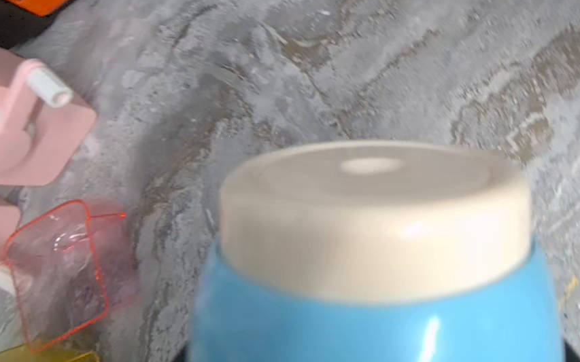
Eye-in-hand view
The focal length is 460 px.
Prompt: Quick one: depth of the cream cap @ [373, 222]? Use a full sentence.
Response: The cream cap @ [373, 222] lies at roughly 5.8 cm from the camera.

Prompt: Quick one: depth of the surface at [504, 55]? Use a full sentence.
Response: The surface at [504, 55] lies at roughly 21.9 cm from the camera.

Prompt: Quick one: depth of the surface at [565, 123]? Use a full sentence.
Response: The surface at [565, 123] lies at roughly 20.6 cm from the camera.

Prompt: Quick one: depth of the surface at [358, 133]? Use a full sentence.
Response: The surface at [358, 133] lies at roughly 24.9 cm from the camera.

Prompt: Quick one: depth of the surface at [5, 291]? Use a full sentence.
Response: The surface at [5, 291] lies at roughly 33.8 cm from the camera.

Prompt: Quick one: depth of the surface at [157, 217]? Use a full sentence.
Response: The surface at [157, 217] lies at roughly 29.6 cm from the camera.

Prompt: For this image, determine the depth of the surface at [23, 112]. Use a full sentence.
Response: The depth of the surface at [23, 112] is 26.3 cm.

